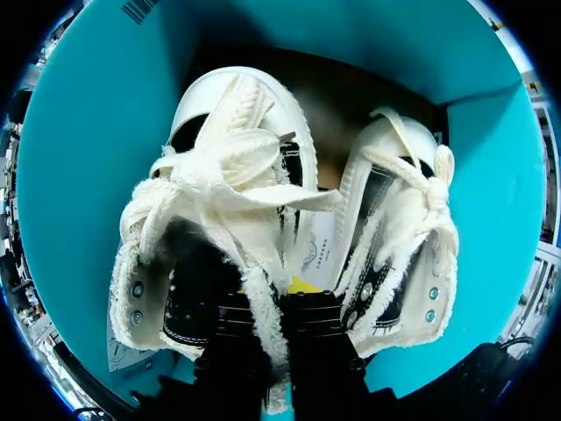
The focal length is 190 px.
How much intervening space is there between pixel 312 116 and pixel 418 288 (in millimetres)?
175

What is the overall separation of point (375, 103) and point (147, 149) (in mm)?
201

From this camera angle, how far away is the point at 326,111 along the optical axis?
149mm

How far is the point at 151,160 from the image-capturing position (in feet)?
0.318

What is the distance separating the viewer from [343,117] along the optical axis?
151 millimetres

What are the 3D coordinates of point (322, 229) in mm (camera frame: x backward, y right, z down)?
(-166, 37, 19)

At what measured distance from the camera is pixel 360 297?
0.298ft

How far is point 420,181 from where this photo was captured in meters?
0.090

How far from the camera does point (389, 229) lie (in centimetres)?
9.5

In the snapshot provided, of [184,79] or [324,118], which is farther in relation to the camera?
[324,118]

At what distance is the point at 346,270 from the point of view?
117 millimetres

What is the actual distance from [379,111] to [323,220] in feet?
0.346

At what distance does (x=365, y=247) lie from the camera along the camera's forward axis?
0.356 feet

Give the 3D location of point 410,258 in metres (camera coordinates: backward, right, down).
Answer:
(-0.080, 0.070, 0.027)

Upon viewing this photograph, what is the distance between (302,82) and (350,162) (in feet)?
0.291

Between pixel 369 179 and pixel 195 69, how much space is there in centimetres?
16.3

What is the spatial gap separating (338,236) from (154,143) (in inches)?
6.15

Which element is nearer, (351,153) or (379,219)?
(379,219)

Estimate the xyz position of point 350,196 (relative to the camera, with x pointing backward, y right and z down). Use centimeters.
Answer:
(-13.9, 5.4, -1.0)

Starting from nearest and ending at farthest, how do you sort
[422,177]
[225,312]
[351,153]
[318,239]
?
[225,312], [422,177], [351,153], [318,239]

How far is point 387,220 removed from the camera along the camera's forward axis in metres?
0.099

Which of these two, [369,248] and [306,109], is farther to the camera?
[306,109]

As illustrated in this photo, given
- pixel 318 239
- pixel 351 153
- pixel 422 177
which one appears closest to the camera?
pixel 422 177
